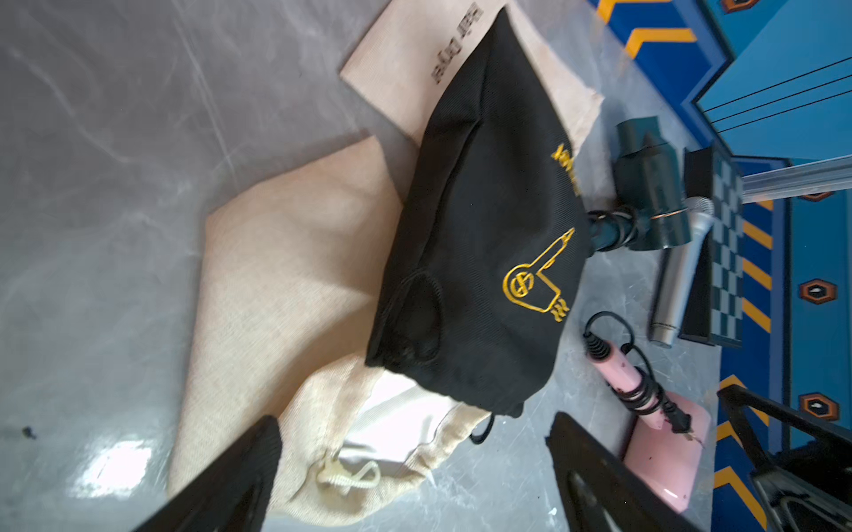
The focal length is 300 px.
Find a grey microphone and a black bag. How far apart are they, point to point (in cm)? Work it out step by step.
Grey microphone: at (679, 274), depth: about 44.7 cm
Black bag: at (489, 252), depth: about 20.4 cm
Offset in the image plane: about 34.5 cm
Depth offset = 44.7 - 20.4 = 24.3 cm
Straight-line distance = sqrt(offset in the image plane^2 + depth offset^2) = sqrt(34.5^2 + 24.3^2) = 42.2 cm
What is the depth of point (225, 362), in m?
0.17
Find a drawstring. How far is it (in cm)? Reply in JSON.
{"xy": [333, 475], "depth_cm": 18.5}
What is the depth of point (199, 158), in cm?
17.9
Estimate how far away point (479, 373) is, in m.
0.17
